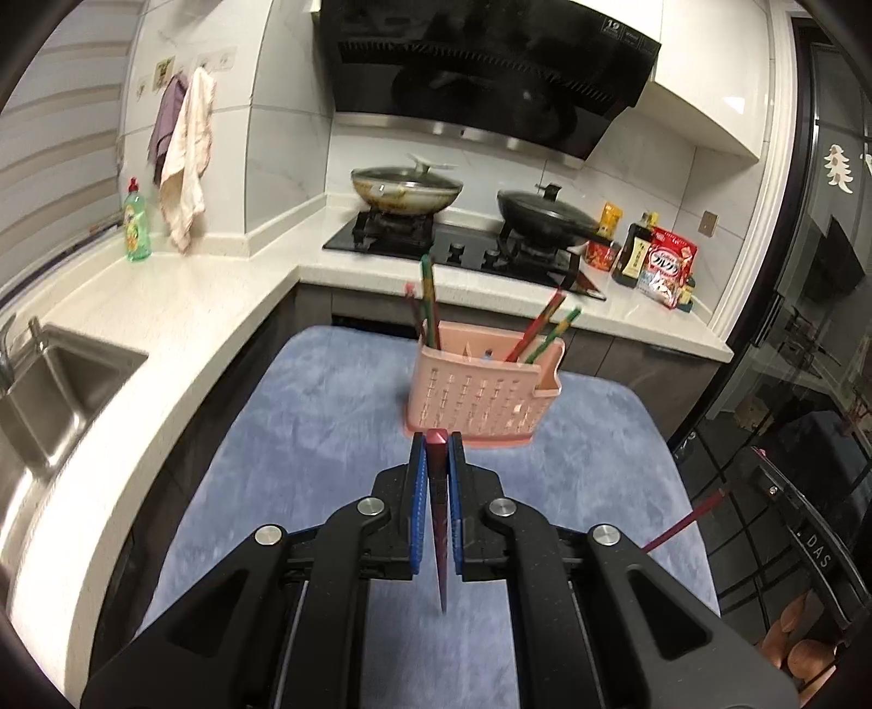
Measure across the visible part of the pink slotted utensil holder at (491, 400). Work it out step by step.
Physical span ~ 15.7 cm
Opposite edges: (477, 444), (494, 328)
Apparent span = sqrt((494 - 477)**2 + (444 - 328)**2) = 117 px
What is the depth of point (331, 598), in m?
0.045
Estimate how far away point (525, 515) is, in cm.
7.0
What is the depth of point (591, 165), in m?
1.028
